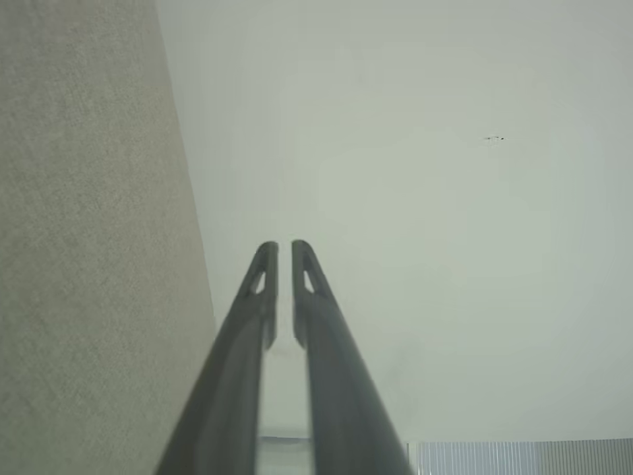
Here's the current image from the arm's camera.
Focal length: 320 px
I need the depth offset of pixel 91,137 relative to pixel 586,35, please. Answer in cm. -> -28.9 centimeters.
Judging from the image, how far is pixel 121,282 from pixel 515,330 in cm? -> 88.7 centimeters.
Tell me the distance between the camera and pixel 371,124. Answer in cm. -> 56.8 centimeters.
